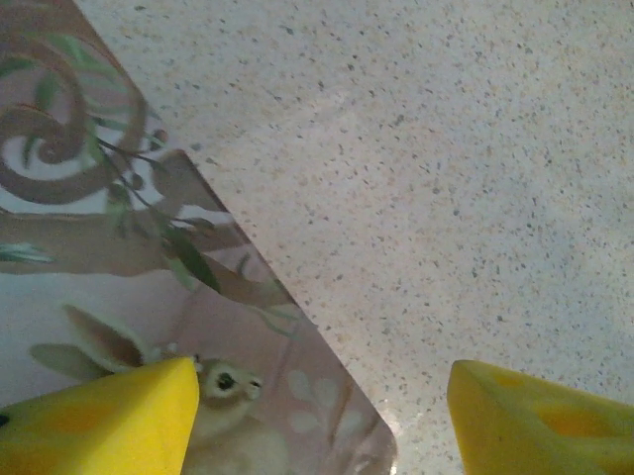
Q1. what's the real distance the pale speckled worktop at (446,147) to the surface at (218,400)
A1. ~18.0 cm

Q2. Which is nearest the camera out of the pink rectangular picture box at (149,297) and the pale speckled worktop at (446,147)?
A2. the pink rectangular picture box

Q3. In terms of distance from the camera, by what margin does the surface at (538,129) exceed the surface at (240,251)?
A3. ~13.2 cm

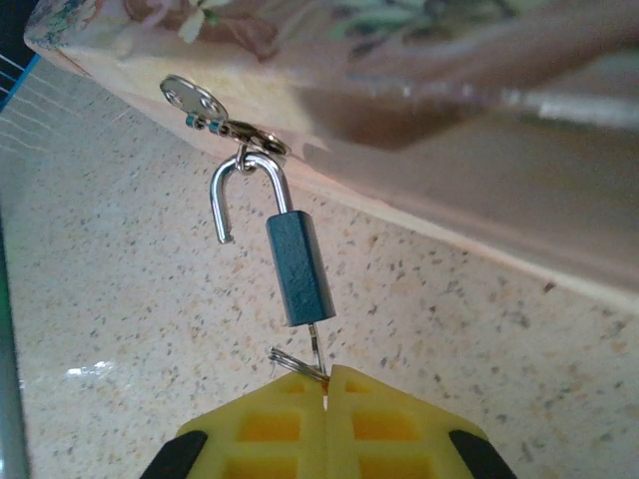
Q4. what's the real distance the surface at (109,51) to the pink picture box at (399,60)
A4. ~8.8 cm

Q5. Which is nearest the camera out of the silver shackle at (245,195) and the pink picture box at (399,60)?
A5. the pink picture box

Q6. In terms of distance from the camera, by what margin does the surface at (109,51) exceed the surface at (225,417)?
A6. ~3.3 cm

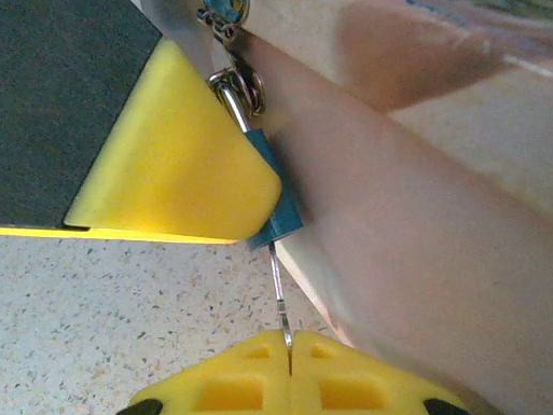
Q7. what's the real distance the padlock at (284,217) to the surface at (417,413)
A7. ~5.3 cm

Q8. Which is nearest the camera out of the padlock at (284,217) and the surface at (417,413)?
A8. the surface at (417,413)

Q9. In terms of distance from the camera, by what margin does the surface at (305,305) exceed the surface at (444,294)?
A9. ~11.8 cm

